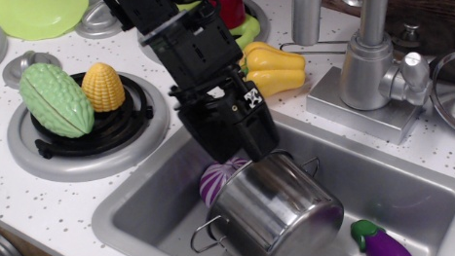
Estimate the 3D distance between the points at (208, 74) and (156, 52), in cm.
4.0
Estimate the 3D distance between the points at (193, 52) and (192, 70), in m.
0.013
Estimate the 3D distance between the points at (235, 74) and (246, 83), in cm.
1.2
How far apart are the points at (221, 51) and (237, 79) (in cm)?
4.2
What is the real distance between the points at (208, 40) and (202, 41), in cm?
0.5
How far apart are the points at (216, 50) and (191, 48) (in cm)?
2.0
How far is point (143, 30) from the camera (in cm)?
39.4
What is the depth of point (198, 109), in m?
0.445
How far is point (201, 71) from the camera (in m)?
0.407
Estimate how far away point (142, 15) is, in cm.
39.0
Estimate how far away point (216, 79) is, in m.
0.393
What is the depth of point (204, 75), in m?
0.408
